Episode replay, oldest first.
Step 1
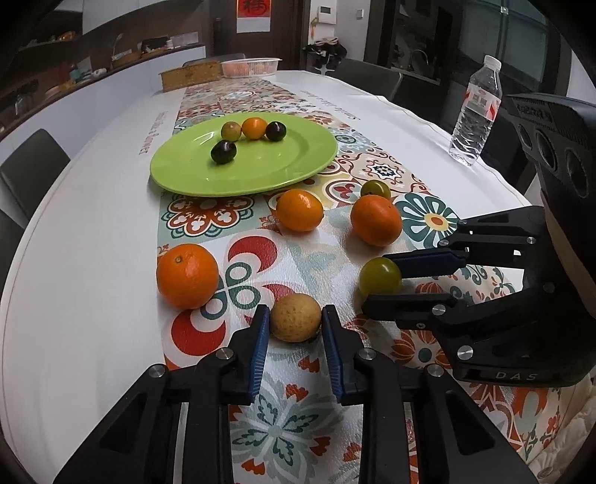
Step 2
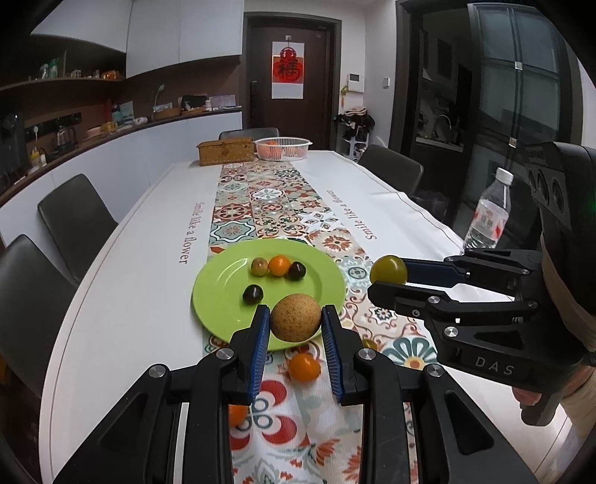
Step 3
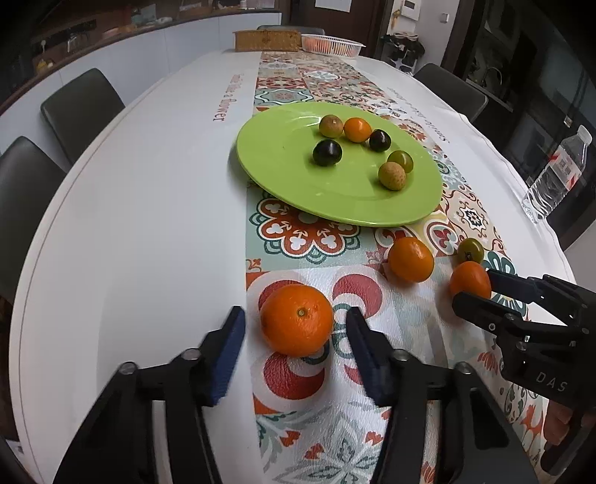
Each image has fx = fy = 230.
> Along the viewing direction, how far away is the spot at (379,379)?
6.8 centimeters
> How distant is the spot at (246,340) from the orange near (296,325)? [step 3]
4.1 centimeters
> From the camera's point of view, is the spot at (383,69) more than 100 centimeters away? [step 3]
no
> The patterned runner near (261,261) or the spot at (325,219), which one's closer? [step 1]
the patterned runner near (261,261)
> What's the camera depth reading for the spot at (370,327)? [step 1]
12.7 centimeters
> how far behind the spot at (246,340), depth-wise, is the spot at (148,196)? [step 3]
5.4 centimeters
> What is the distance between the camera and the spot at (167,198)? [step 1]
19.7 centimeters
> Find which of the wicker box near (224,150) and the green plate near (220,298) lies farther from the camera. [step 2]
the wicker box
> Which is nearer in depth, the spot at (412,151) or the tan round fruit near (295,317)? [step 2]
the tan round fruit near (295,317)
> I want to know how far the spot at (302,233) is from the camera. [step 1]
17.2 centimeters
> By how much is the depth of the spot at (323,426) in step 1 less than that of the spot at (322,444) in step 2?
7.0 centimeters
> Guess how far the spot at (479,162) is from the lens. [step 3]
29.3 centimeters
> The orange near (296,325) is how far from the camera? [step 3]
10.3 centimeters
